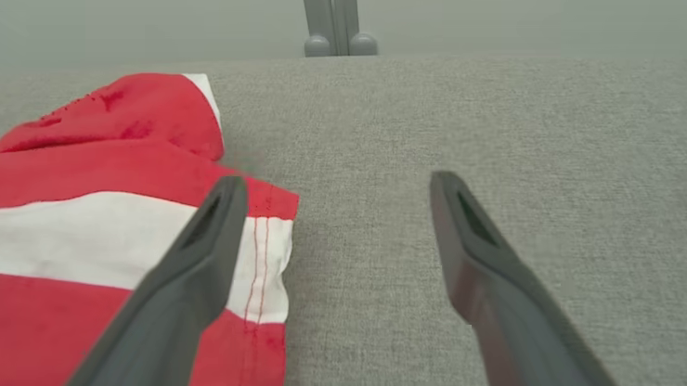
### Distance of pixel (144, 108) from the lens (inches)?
~8.7 in

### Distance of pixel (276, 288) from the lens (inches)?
~7.2 in

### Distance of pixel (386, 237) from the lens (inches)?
~8.9 in

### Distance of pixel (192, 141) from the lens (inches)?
~8.4 in

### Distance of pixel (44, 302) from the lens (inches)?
~6.7 in

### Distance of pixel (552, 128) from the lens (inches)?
~10.8 in

